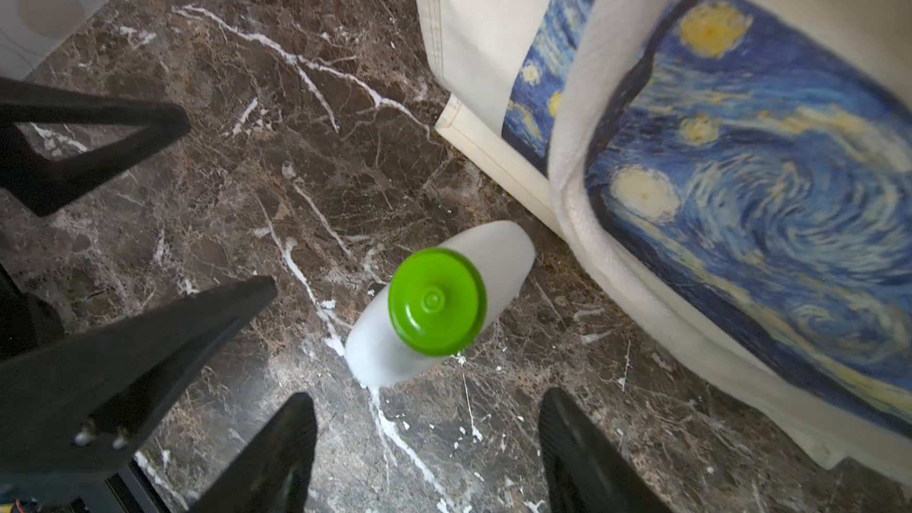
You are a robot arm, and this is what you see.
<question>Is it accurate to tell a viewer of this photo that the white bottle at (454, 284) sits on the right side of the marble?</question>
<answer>yes</answer>
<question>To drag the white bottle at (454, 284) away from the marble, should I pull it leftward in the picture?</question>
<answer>no</answer>
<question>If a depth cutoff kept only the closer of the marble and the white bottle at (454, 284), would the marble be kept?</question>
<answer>no</answer>
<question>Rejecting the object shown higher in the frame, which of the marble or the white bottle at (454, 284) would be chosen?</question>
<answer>the white bottle</answer>
